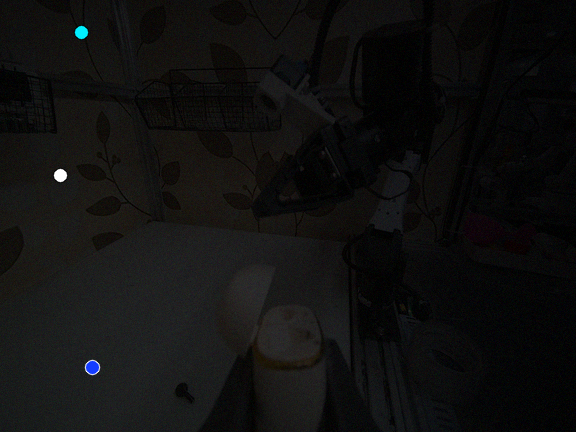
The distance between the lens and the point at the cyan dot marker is 64.6 cm.
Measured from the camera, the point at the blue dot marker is 37.7 cm away.
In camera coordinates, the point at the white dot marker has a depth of 62.1 cm.
